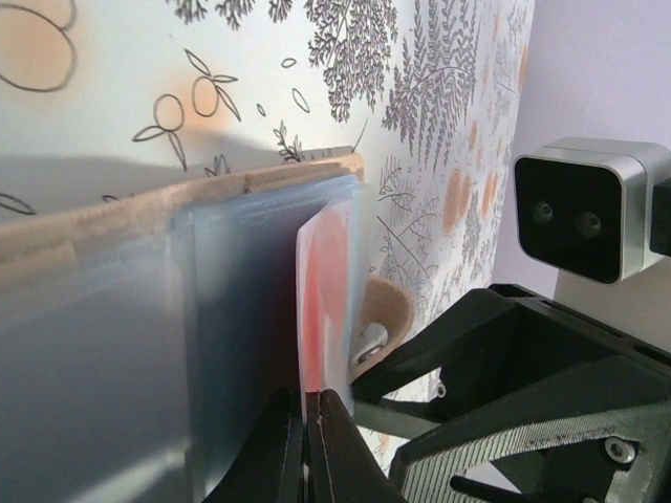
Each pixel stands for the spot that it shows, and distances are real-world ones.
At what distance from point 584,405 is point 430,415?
2.23 inches

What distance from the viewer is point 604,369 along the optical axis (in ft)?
0.46

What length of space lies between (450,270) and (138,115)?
10.86 inches

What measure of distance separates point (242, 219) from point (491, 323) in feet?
0.38

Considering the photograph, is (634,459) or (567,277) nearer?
(634,459)

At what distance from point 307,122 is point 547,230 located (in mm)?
103

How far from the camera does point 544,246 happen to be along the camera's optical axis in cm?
17.2

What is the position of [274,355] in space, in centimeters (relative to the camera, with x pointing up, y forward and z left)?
(-2.6, 11.3, 1.6)

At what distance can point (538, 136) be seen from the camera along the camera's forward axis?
56.7cm

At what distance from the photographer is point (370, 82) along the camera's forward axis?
0.458 feet

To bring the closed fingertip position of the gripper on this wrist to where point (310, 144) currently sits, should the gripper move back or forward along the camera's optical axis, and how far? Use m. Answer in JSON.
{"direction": "forward", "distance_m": 0.018}

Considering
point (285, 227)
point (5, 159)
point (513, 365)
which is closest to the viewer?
point (5, 159)

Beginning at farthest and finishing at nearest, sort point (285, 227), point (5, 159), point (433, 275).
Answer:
point (433, 275), point (285, 227), point (5, 159)

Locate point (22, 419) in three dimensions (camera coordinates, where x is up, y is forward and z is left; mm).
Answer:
(-23, 57, 42)

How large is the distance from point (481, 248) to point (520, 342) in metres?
0.27

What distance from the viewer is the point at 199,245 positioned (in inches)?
3.26

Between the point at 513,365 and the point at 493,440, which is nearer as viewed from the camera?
the point at 493,440

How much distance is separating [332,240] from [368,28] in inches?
2.46

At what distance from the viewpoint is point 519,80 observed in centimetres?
48.7

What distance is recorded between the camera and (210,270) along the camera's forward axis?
86 mm

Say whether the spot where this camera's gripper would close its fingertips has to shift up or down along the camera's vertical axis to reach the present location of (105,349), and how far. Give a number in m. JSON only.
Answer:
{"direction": "up", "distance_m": 0.019}

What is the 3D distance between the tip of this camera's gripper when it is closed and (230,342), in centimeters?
2.2

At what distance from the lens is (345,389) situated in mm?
144

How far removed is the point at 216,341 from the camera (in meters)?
0.09

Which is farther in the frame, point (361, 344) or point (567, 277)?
point (567, 277)

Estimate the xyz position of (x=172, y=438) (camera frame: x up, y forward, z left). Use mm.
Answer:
(-36, 84, 31)

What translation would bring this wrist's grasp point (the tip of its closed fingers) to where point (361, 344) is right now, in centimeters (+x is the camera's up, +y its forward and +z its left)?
(0.1, 6.8, -1.5)
